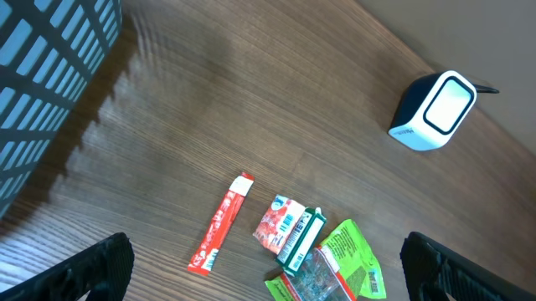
- the snack packet located at 283,213 size along longest axis: 74 mm
- larger camera distance the white barcode scanner or the long red packet located at 202,262: the white barcode scanner
